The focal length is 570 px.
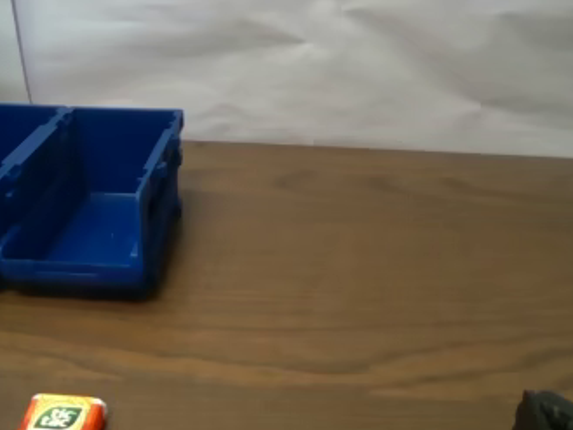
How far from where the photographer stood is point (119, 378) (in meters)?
0.318

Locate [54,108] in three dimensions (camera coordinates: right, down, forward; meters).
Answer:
(-0.190, -0.087, 0.457)

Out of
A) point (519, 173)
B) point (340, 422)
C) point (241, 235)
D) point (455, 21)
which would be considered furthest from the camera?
point (519, 173)

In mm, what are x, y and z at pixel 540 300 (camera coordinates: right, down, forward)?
(176, 59, 404)

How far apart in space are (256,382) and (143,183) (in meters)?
0.141

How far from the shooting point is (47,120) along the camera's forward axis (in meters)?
0.463

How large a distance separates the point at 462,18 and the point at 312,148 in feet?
0.627

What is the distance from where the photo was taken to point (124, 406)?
0.989 feet

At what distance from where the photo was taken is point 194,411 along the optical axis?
0.302 m

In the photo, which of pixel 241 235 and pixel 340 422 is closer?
pixel 340 422

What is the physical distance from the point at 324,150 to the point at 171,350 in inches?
12.95

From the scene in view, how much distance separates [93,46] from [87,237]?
21.1cm

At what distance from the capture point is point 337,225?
0.480 m

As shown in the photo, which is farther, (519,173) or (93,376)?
(519,173)

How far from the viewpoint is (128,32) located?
0.534m

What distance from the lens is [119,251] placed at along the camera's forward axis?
0.425m

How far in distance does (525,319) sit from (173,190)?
0.266 meters

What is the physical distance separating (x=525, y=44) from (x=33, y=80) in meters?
0.477

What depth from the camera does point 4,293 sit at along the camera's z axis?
1.240ft

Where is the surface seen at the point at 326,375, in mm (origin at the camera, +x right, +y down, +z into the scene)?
(23, 93, 331)

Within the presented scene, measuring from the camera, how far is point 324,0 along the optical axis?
51.5cm

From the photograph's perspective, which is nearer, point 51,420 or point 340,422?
point 51,420

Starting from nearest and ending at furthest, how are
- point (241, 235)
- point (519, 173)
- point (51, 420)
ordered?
point (51, 420) → point (241, 235) → point (519, 173)
